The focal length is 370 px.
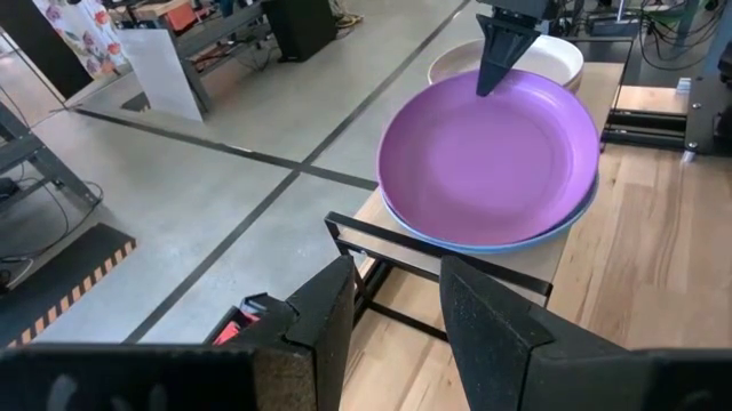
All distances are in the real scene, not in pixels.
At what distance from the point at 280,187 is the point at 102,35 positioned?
389.8 cm

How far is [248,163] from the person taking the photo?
8.157ft

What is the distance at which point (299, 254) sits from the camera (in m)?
1.782

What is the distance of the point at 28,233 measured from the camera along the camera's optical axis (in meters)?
2.404

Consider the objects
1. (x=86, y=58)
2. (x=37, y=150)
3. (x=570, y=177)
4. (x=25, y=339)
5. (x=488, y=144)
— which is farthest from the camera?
(x=86, y=58)

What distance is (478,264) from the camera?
289mm

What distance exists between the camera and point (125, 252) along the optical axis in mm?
2108

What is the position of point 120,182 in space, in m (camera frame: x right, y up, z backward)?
(-1.833, 0.197, -2.718)

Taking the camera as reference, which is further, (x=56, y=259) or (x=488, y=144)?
(x=56, y=259)

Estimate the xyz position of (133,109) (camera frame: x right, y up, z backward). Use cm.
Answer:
(-237.6, 100.9, -371.0)

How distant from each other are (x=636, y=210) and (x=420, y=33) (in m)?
3.409

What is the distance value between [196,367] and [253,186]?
7.745 ft

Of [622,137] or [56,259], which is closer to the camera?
[622,137]

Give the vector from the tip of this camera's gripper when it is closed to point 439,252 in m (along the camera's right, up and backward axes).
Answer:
(0.048, -0.017, -0.194)

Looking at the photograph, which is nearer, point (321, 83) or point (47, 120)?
point (321, 83)

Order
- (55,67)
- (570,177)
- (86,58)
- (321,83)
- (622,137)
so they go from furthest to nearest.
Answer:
(86,58) > (55,67) > (321,83) > (622,137) > (570,177)

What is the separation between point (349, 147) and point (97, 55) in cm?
402.4

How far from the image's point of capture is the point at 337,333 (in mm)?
77

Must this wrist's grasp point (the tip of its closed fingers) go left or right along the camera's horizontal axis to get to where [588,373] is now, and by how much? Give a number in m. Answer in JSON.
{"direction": "right", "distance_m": 0.018}

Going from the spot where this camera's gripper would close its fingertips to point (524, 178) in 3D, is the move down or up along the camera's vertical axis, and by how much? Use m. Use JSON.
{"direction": "up", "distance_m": 0.047}

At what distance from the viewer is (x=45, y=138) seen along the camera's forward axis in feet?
12.074

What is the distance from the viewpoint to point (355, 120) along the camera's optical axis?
2.584m

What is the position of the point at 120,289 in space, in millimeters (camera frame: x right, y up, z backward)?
(-1285, -420, -1904)

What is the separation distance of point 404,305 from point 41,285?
2.472 meters

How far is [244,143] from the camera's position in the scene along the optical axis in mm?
2710

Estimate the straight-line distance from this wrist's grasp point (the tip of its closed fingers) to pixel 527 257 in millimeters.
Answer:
237

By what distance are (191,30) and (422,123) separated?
3.504m
